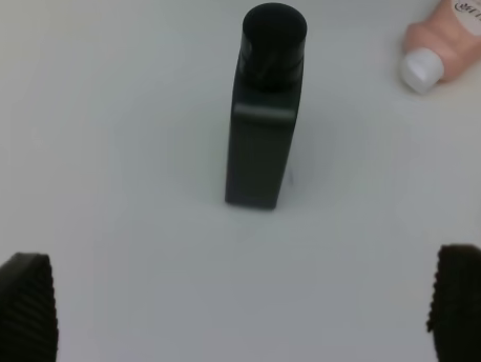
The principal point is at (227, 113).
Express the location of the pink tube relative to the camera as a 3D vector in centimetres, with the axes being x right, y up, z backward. (17.0, 6.0, -46.2)
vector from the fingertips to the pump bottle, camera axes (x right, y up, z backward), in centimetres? (1.6, 3.2, -19.3)
